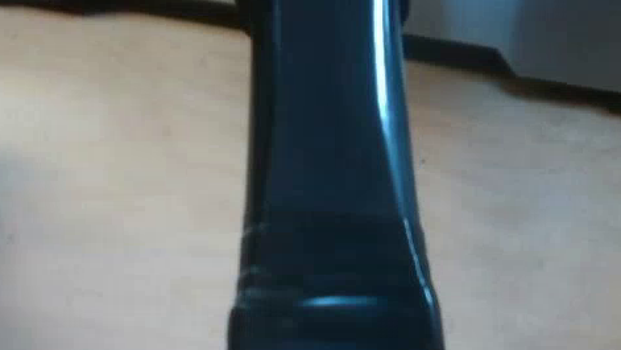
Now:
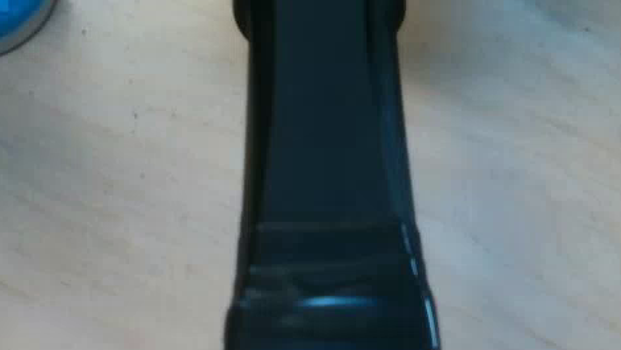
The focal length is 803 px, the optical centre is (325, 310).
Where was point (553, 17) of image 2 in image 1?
hidden
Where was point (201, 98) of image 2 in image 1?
[119, 274]
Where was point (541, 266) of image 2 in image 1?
out of view
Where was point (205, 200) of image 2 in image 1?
out of view
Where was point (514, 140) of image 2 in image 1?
hidden
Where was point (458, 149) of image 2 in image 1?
hidden
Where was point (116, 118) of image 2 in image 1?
[52, 304]
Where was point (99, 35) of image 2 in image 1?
[24, 234]
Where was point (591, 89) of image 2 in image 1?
[429, 213]
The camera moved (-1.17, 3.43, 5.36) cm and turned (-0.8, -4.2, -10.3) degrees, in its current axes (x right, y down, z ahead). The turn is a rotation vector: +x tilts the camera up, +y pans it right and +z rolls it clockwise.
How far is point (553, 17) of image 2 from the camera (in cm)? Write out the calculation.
Same point in image 1: hidden, so can't triangulate
Depth ≈ 24.4 cm
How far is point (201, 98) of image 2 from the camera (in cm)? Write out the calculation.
Same point in image 1: (119, 274)
Lens distortion: small
Corrected for the turn = (119, 274) rotated by (0.8, 4.2, 10.3) degrees = (191, 233)
Shift in y = 233 - 98 = 135 px
Pixels from centre = 233 - 310 = -77 px
Depth = (focal length × move down - pixels from centre × move ahead) / shift = (803 × 3.43 - (-77) × 5.36) / 135 = (2754.29 - (-412.72)) / 135 = 3167.01 / 135 = 23.5 cm
